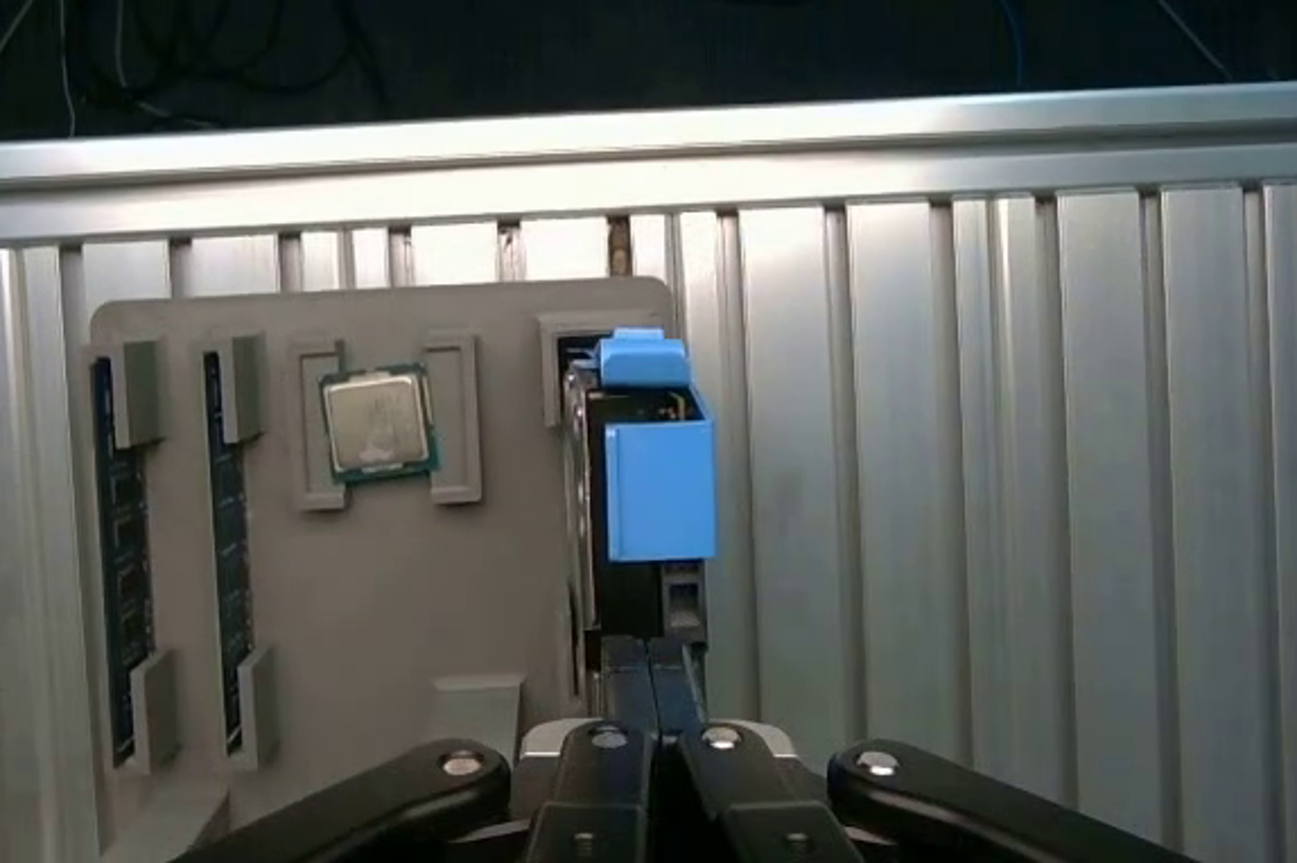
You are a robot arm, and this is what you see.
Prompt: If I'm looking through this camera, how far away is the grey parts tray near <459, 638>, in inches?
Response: 13

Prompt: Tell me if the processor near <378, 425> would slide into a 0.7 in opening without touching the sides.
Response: Nope.

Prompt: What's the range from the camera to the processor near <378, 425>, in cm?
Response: 30

